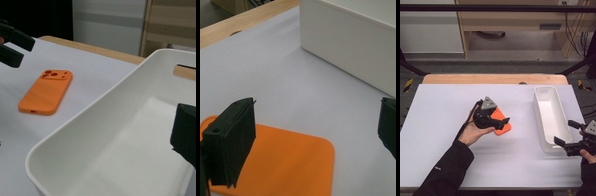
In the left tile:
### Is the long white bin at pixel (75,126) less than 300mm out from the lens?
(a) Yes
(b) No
a

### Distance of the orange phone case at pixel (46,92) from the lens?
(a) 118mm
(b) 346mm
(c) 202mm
b

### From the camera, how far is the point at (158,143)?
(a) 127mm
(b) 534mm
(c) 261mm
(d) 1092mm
c

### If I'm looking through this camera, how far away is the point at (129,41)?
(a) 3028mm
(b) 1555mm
b

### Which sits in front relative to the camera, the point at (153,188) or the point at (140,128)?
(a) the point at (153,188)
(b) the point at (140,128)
a

